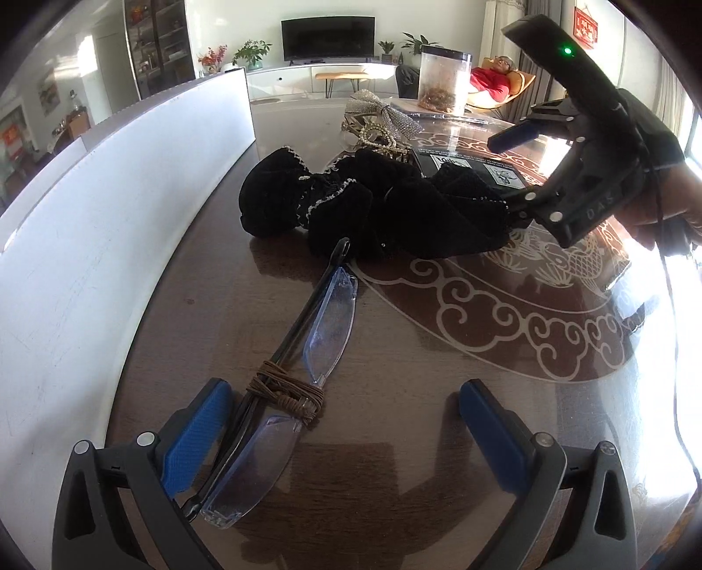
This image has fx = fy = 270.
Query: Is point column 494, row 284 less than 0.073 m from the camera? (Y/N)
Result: N
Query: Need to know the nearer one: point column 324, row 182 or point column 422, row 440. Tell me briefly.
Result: Pretty sure it's point column 422, row 440.
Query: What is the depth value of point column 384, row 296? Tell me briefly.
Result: Roughly 0.145 m from the viewpoint.
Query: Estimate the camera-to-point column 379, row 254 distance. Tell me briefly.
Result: Somewhere near 0.156 m.
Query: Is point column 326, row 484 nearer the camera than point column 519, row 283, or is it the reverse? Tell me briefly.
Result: It looks like point column 326, row 484 is nearer.
